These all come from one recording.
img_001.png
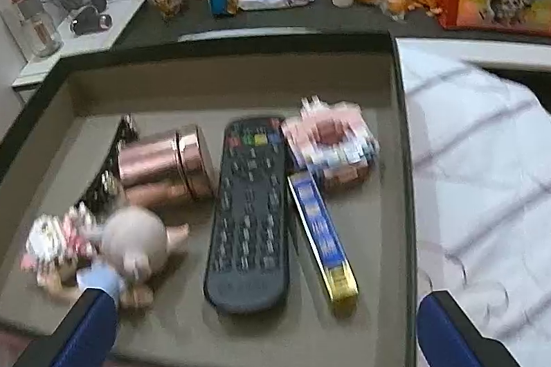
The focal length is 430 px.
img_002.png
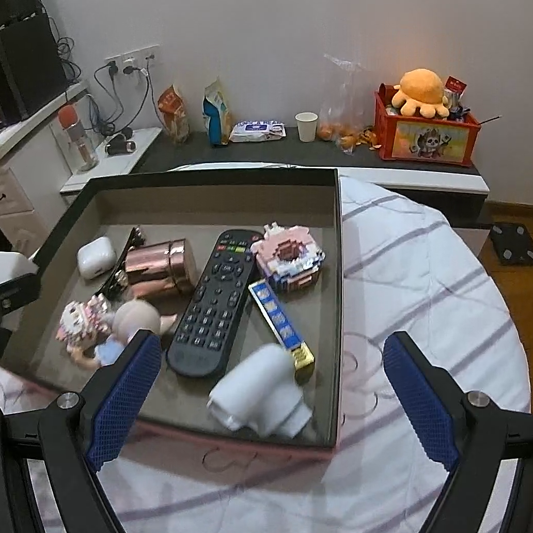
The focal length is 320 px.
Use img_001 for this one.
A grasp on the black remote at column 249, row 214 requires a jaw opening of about 0.04 m.
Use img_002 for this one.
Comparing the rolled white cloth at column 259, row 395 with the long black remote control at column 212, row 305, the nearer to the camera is the rolled white cloth.
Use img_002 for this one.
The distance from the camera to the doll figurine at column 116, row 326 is 0.21 m.
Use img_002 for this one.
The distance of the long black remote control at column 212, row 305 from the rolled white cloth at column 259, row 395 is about 0.10 m.
